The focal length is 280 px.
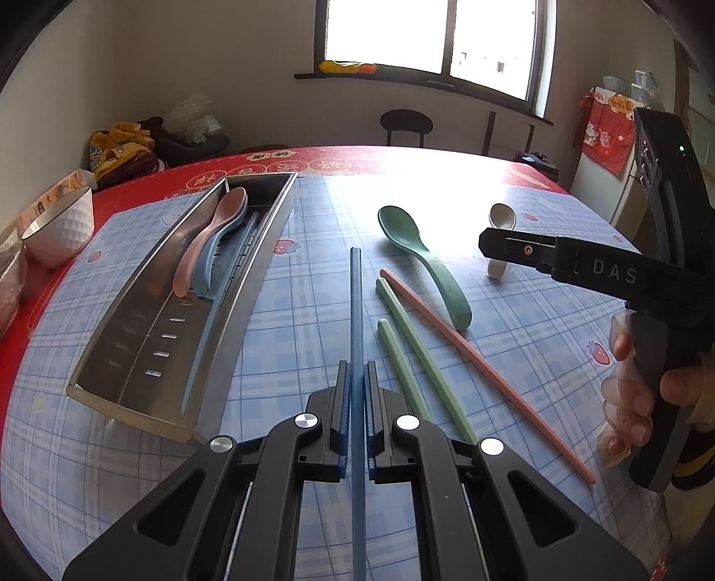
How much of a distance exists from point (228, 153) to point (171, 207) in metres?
0.952

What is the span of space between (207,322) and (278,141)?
3.868 ft

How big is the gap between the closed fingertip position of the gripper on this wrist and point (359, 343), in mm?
13

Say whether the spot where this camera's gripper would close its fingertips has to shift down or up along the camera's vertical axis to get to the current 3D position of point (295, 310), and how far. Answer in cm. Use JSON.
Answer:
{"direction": "up", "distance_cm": 2.5}

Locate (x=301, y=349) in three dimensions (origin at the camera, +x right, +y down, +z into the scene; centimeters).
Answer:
(-3.3, 3.2, 16.6)

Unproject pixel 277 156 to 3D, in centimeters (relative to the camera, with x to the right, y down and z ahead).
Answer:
(-15.1, -27.4, 47.0)

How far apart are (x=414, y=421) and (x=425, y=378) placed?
0.081 metres

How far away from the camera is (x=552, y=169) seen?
99.1cm

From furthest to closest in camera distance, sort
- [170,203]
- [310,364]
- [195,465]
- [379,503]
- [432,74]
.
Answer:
[432,74]
[170,203]
[310,364]
[379,503]
[195,465]

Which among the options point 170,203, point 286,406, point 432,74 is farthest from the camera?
point 432,74

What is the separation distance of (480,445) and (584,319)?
224 mm

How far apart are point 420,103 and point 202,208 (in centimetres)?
127.5

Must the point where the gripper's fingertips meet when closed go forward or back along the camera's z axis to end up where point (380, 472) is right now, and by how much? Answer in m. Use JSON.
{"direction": "back", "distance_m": 0.066}

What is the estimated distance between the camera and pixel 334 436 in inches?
2.96

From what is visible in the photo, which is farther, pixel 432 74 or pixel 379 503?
pixel 432 74

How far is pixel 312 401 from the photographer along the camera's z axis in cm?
9.3

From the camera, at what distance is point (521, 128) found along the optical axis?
119.9cm

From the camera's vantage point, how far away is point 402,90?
39.70 inches

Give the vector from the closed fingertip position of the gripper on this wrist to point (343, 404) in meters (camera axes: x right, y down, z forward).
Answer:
(-0.004, 0.003, -0.040)

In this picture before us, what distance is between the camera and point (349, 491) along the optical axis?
10.6 centimetres

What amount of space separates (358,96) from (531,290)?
47.27 inches

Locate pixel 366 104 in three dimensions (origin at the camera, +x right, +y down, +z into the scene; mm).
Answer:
(49, -878, 1034)

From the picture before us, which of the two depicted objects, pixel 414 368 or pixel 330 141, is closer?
pixel 414 368

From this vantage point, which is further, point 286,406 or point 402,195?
point 402,195

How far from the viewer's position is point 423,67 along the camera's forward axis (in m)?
1.033

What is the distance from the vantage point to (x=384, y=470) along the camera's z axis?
6.4 centimetres

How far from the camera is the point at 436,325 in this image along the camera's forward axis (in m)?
0.182
